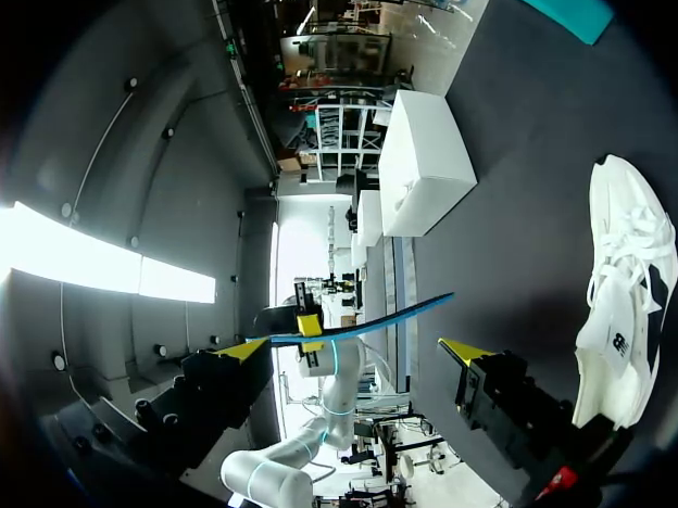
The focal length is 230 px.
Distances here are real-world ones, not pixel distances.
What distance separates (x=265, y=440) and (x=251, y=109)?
7.001m

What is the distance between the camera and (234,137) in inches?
131.89

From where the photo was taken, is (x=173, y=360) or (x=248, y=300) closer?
(x=173, y=360)

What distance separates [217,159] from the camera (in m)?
3.694

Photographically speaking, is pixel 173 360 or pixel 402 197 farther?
pixel 173 360

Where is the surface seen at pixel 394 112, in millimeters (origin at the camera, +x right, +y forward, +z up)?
(151, 542, 403)

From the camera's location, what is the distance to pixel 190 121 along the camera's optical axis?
8.532 ft

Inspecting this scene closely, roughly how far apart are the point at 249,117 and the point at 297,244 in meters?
2.848

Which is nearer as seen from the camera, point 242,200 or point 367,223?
point 367,223

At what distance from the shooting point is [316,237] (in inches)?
194.78

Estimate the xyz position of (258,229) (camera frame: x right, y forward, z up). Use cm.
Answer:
(-183.8, 493.0, 55.6)

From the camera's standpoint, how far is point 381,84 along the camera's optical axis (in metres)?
2.762

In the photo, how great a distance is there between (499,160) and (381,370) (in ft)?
5.124

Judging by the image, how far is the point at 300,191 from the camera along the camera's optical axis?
16.619ft

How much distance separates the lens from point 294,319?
342mm

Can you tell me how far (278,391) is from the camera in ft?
13.787

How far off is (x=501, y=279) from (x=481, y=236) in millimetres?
108
